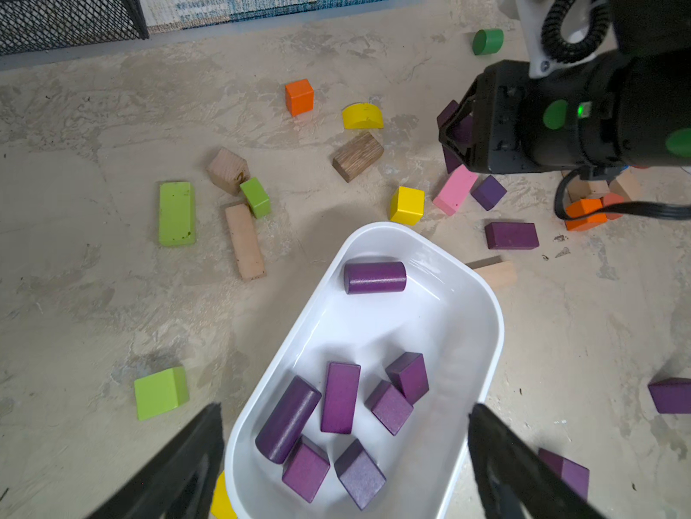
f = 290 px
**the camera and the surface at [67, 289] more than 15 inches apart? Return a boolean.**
False

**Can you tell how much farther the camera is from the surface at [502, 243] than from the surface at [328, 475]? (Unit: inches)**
The surface at [502, 243] sits 2.9 inches further back.

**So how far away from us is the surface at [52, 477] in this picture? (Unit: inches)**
Estimated at 9.3 inches.

